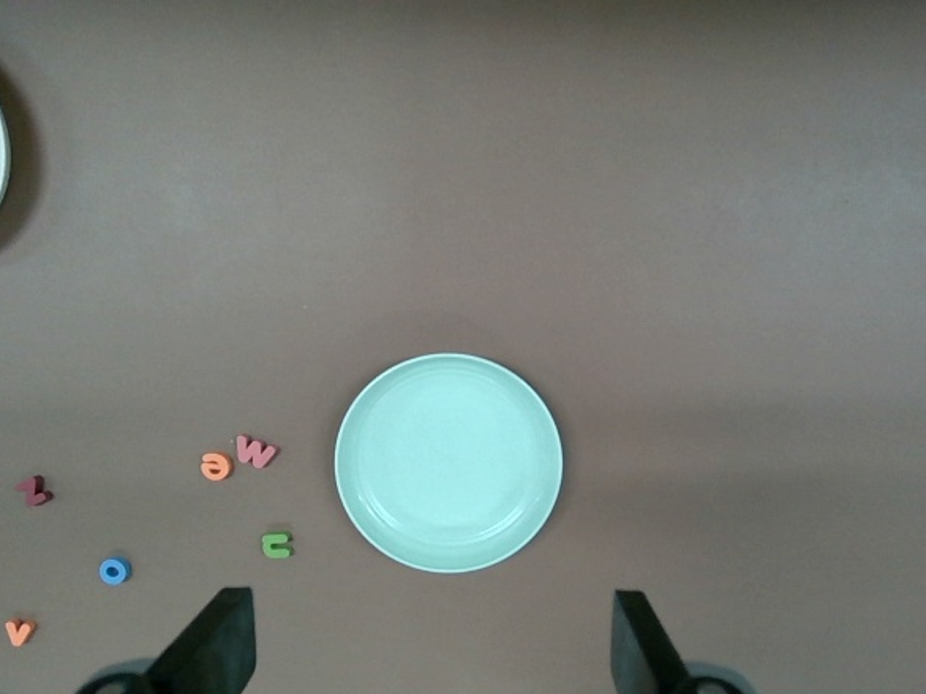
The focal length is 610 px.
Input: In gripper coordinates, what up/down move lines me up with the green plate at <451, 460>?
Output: down 5.7 centimetres
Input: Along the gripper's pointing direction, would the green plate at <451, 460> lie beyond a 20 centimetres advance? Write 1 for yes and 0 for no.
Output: 1
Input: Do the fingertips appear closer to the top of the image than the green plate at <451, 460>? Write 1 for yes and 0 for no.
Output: 0
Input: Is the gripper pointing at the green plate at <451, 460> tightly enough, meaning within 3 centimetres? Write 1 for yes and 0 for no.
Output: 0
